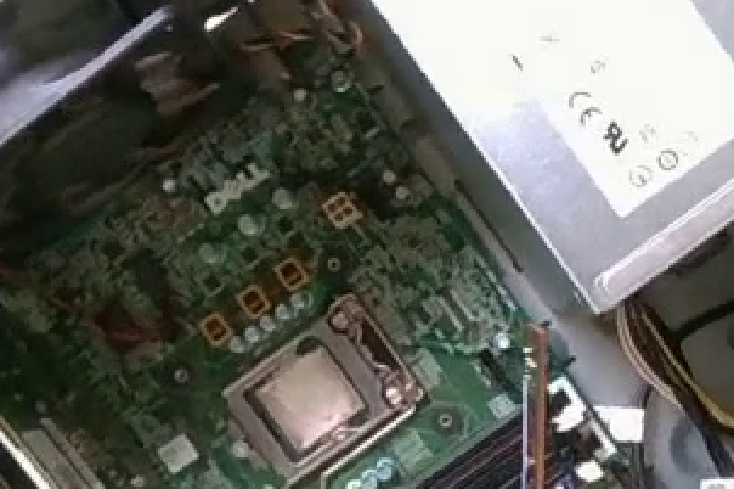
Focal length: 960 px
What's the depth to the CPU socket? Answer: About 37.6 cm
Give me the width of the CPU socket, please. Answer: About 6.8 cm
How far from the camera would you say the motherboard at (202, 407) is? Answer: About 38.2 cm
